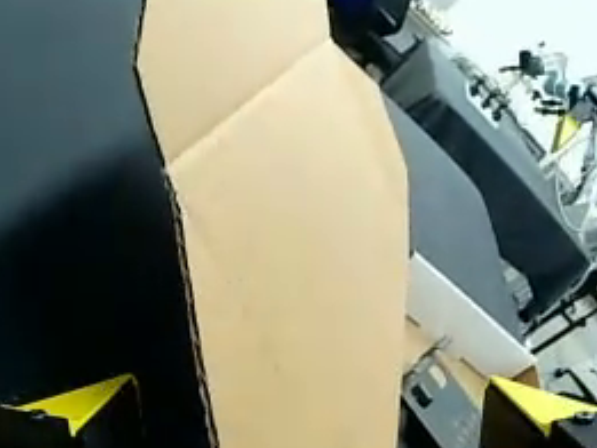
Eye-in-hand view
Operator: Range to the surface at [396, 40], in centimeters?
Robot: Roughly 370.2 centimeters from the viewpoint.
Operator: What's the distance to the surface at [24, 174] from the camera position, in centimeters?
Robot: Depth: 18.2 centimeters.
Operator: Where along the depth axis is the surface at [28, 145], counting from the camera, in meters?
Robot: 0.193 meters or so.
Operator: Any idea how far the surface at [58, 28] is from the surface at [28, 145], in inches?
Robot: Just about 4.5 inches.
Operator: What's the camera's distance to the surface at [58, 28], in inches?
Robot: Roughly 10.3 inches from the viewpoint.
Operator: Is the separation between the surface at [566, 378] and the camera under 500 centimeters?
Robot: Yes.
